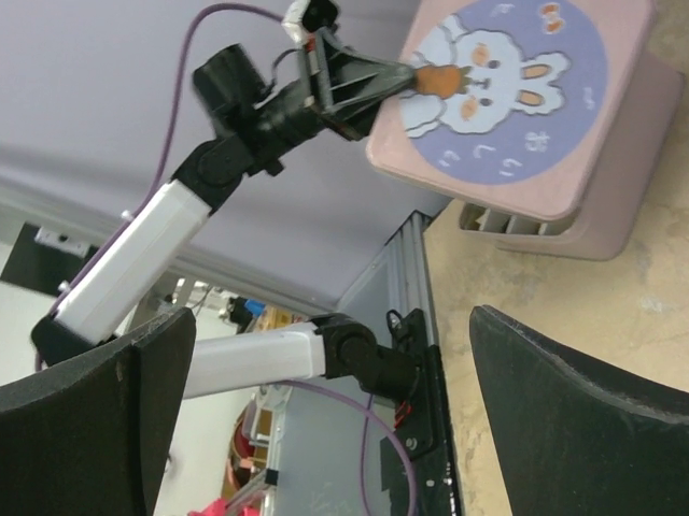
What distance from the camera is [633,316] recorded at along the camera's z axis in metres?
0.37

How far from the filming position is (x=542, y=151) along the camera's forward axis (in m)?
0.36

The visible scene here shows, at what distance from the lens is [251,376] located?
0.52 meters

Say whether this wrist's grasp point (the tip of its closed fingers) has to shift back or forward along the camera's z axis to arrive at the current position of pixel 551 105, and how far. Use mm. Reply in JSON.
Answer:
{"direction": "forward", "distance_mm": 212}

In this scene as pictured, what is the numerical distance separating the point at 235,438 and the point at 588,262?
2.42 m

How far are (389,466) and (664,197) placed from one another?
0.42 meters

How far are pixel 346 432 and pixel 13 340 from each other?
249.6cm

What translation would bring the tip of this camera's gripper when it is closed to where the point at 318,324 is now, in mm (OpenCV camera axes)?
(-29, 64, 424)

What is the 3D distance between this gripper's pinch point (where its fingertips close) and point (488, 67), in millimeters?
317

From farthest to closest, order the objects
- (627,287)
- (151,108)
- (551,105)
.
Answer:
(151,108) → (627,287) → (551,105)

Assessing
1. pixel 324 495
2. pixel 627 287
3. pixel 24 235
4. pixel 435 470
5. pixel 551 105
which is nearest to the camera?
pixel 551 105

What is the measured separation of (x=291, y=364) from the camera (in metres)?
0.53

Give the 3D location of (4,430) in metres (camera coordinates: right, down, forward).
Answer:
(-0.047, 0.024, 0.062)

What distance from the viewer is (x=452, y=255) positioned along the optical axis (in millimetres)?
647

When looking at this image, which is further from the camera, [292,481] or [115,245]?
[292,481]

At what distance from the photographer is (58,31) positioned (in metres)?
0.59

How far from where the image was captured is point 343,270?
0.91 meters

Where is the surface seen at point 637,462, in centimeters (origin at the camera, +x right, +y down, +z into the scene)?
(4.2, 3.0, 6.7)

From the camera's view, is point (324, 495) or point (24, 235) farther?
point (24, 235)

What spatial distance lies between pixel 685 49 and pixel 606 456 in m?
0.48

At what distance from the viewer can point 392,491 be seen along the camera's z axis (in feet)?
1.82

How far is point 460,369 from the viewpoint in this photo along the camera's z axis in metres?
0.54

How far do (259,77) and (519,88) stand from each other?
0.26 m

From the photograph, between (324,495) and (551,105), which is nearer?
(551,105)

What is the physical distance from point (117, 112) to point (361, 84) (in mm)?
427

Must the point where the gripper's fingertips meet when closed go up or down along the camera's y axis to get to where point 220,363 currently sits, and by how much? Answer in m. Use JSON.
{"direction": "down", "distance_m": 0.097}

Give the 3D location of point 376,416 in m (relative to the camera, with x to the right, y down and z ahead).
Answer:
(0.042, 0.213, 0.624)
